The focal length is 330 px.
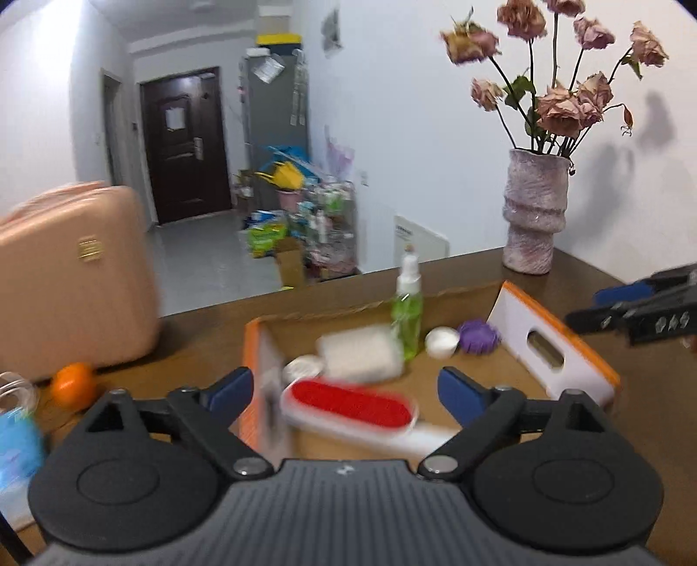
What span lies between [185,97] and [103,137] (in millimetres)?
1647

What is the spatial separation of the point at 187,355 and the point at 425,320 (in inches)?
12.69

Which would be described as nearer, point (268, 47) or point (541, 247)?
point (541, 247)

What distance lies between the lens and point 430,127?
1126 millimetres

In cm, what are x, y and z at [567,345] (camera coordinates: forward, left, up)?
(29.0, -23.8, -5.9)

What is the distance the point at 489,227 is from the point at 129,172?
385.7 cm

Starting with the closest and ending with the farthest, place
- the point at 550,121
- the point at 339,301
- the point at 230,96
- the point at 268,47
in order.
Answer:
the point at 550,121 → the point at 339,301 → the point at 268,47 → the point at 230,96

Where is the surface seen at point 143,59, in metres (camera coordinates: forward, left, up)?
(2.854, 2.729, 3.102)

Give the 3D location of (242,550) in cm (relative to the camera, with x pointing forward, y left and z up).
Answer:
(3.6, 1.6, -4.0)

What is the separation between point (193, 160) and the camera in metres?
3.813

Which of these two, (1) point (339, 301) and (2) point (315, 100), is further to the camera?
(2) point (315, 100)

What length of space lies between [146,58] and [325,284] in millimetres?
4676

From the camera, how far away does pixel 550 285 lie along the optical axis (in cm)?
53.6

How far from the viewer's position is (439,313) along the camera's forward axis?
39.8 centimetres

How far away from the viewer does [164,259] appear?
2832mm

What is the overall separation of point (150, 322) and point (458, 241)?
104.4 centimetres

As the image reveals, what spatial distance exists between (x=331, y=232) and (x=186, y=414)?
2.042 meters

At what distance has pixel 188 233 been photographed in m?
3.538

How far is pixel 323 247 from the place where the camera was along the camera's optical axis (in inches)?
82.83

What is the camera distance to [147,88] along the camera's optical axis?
3.106 meters

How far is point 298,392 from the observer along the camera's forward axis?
0.304 metres

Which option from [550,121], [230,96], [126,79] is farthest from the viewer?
[230,96]
